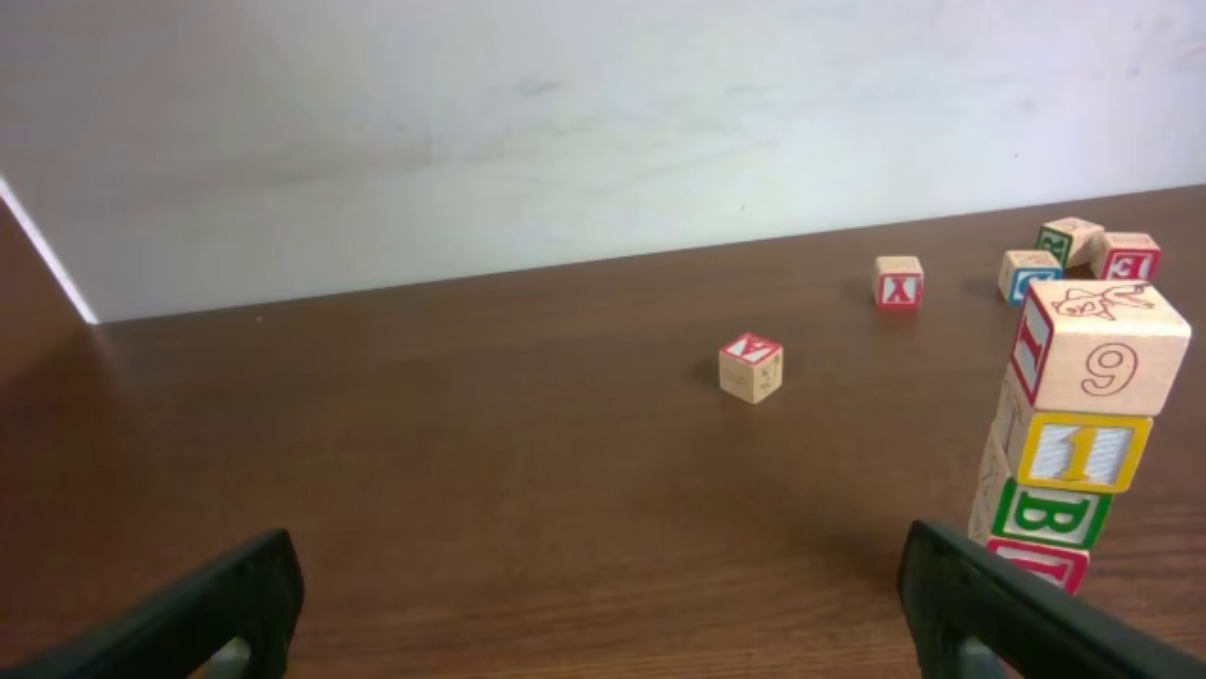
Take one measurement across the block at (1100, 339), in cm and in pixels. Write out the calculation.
Physical size ≈ 3.8 cm
Endpoints: (1100, 281), (1100, 412)
Apparent size = 412 - 281 = 131 px
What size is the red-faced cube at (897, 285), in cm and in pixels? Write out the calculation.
Physical size ≈ 4.0 cm
Endpoints: (897, 257), (897, 308)
Apparent size = 308 - 257 = 51 px
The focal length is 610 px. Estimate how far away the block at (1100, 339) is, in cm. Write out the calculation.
Distance from the camera = focal length × physical size / apparent size = 610 × 3.8 / 131 = 17.7 cm
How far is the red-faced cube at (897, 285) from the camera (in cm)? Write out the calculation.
Distance from the camera = focal length × physical size / apparent size = 610 × 4.0 / 51 = 47.8 cm
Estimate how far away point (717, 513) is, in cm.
32.1
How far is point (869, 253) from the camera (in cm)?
56.6
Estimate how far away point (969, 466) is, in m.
0.326
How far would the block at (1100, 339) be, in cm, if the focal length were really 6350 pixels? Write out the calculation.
Distance from the camera = focal length × physical size / apparent size = 6350 × 3.8 / 131 = 184.2 cm
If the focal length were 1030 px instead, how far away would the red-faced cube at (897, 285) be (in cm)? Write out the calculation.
Distance from the camera = focal length × physical size / apparent size = 1030 × 4.0 / 51 = 80.8 cm
